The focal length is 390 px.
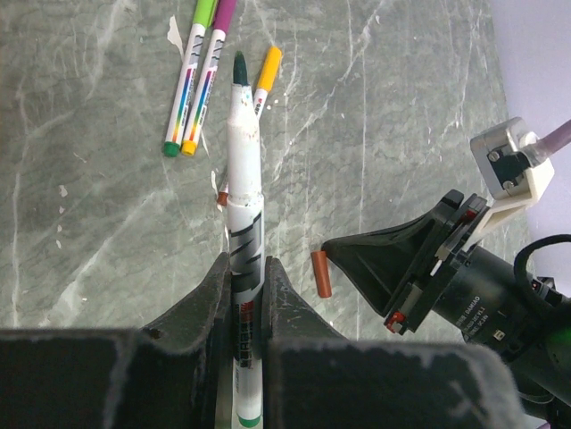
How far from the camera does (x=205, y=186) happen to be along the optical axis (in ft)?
0.914

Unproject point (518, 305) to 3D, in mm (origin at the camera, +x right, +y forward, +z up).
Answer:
(145, 244, -57)

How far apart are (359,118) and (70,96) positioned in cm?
27.2

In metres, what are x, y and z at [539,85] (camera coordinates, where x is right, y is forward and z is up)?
(0.439, 0.679, 0.223)

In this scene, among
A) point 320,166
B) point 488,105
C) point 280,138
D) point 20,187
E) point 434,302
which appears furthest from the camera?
point 488,105

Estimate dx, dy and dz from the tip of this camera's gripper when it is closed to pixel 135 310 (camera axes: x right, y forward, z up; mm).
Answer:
(-83, 91, -42)

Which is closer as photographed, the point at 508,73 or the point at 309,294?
the point at 309,294

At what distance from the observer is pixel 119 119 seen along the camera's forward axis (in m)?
0.242

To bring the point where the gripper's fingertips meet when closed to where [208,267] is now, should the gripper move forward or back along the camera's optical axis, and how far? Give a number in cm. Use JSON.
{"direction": "forward", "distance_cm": 12.6}

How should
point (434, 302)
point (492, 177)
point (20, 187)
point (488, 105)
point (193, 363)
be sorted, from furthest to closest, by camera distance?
1. point (488, 105)
2. point (434, 302)
3. point (492, 177)
4. point (20, 187)
5. point (193, 363)

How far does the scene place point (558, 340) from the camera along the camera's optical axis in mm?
210

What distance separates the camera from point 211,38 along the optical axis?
0.284 metres

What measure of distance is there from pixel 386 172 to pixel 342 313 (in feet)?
0.531

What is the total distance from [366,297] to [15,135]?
26.6 cm

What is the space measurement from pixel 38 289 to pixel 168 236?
0.267 ft

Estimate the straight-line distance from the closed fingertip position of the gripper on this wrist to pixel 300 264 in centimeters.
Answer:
18.7

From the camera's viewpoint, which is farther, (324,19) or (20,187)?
(324,19)

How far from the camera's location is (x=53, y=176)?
215 millimetres

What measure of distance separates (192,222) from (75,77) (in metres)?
0.116

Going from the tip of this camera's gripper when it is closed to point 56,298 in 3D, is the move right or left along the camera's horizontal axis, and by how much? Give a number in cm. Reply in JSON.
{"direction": "left", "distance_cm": 11.7}

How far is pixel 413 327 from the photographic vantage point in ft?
0.907

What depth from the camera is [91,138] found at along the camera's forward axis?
23.0 centimetres

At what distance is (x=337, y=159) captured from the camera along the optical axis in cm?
37.5

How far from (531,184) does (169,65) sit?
24.0 cm

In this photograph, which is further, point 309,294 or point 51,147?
point 309,294

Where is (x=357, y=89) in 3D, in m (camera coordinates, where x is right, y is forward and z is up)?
(0.074, 0.402, 0.129)

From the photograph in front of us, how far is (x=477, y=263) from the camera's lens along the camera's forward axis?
257 millimetres
